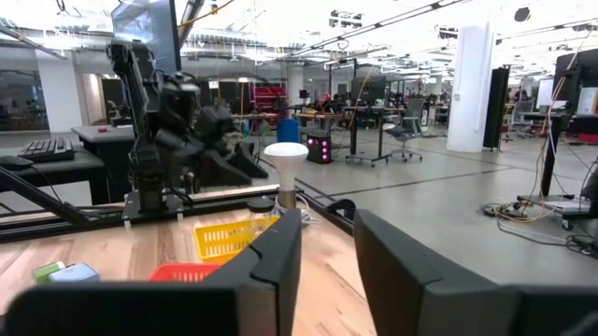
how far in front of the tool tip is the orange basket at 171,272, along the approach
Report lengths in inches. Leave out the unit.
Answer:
9.1
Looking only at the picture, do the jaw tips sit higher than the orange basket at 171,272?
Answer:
yes
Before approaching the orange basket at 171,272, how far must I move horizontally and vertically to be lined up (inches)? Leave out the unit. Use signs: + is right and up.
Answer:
[-7.1, -8.3]
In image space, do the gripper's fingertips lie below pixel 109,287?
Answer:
no
